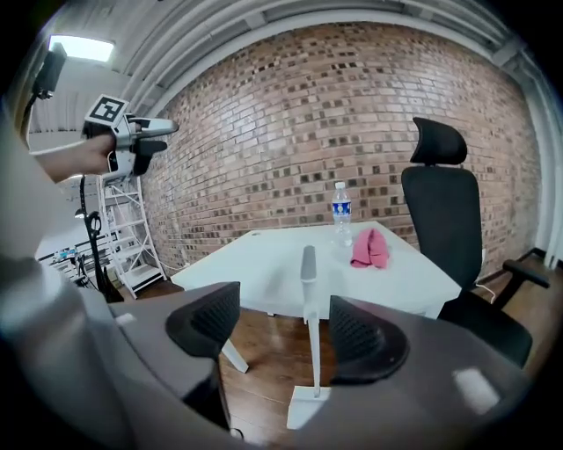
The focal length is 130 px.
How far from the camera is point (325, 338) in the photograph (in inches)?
26.32

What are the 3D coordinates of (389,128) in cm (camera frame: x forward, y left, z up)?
(51.9, -57.5, 50.3)

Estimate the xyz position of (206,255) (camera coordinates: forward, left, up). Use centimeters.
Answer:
(111.1, 72.1, -32.3)

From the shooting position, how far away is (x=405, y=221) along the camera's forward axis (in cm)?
59.9

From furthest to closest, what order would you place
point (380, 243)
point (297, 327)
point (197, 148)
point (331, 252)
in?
point (197, 148) > point (297, 327) > point (331, 252) > point (380, 243)

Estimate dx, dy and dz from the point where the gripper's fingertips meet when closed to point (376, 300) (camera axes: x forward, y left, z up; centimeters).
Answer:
(9.1, -18.3, -9.7)

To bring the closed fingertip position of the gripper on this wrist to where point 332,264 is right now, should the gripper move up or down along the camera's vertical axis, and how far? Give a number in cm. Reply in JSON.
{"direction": "down", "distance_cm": 7.0}

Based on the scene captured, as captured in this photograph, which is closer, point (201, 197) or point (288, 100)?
point (288, 100)

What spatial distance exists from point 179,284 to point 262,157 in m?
0.766

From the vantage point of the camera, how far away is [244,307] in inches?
10.18

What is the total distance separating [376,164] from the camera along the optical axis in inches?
23.37

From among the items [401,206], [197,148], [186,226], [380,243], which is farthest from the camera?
[186,226]

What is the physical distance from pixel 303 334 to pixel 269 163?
1154 millimetres

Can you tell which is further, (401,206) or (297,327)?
(297,327)

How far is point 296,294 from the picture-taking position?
26.3cm

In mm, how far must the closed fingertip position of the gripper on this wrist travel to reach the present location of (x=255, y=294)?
218

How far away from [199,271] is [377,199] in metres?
0.891

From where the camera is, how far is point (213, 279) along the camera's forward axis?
35.6cm

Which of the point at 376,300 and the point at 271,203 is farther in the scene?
the point at 271,203

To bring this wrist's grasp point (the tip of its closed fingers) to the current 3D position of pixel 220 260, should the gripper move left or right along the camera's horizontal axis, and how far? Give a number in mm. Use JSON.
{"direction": "left", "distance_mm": 243}

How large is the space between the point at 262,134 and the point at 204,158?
519 millimetres

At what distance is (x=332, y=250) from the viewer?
437mm

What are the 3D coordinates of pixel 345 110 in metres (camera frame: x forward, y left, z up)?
(0.568, -0.341, 0.614)

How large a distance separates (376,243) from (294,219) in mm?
525

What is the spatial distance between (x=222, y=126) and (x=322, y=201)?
35.11 inches

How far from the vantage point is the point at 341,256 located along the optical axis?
38.2cm

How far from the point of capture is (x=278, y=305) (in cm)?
24.0
